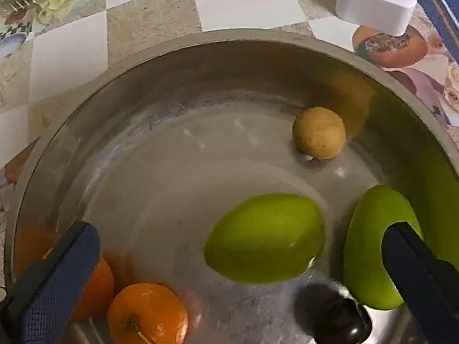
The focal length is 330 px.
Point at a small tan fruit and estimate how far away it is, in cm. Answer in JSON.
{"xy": [317, 133], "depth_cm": 15.5}
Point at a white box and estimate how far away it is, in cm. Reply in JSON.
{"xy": [376, 4], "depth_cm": 18.0}
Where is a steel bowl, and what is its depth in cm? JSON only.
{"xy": [153, 76], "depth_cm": 17.1}
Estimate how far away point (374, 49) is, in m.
0.194
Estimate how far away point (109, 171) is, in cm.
17.8
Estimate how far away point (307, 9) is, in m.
0.210
